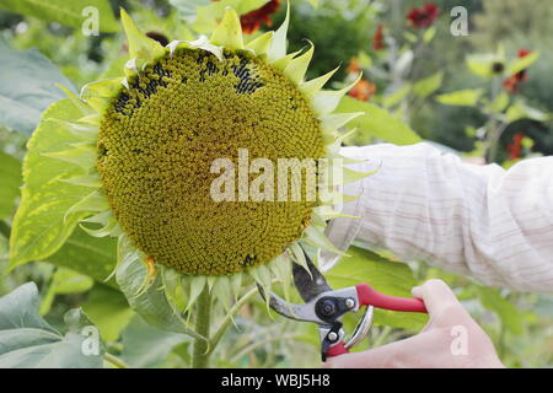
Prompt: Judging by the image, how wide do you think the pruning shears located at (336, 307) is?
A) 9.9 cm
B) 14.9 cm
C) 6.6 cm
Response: C

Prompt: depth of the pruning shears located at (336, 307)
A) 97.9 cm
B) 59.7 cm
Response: A

